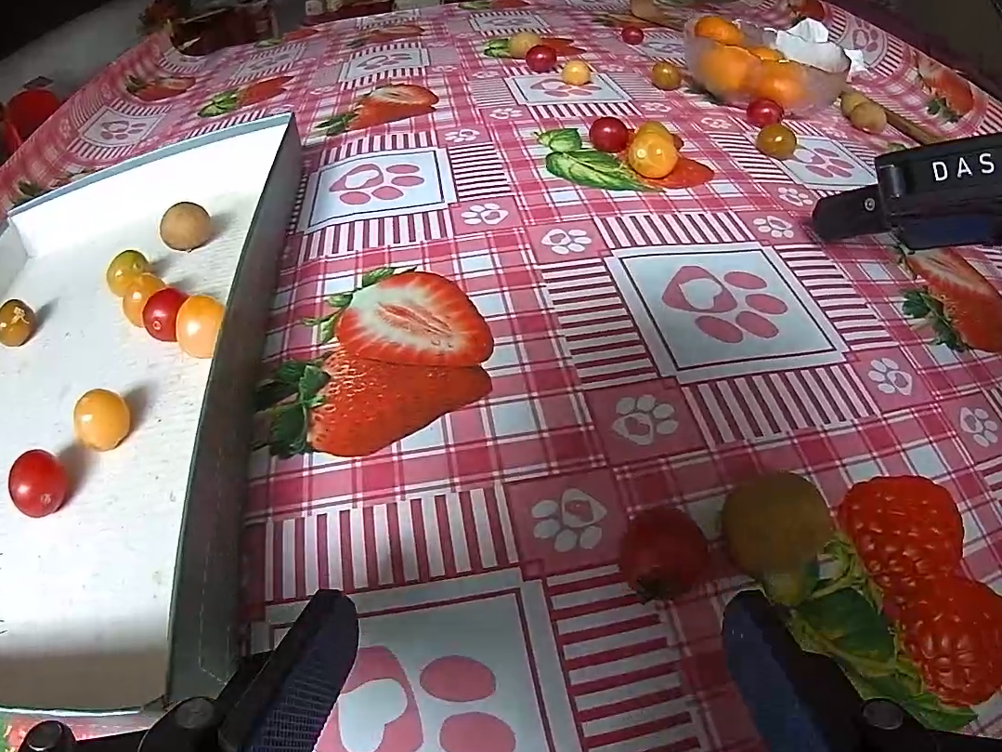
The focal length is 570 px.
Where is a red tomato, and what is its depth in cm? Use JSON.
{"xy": [664, 553], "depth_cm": 12.5}
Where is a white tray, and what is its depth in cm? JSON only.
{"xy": [70, 581], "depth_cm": 12.6}
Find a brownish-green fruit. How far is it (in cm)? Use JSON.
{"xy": [777, 521], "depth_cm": 13.0}
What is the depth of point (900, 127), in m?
0.338
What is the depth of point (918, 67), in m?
0.368
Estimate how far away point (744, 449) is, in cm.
16.0
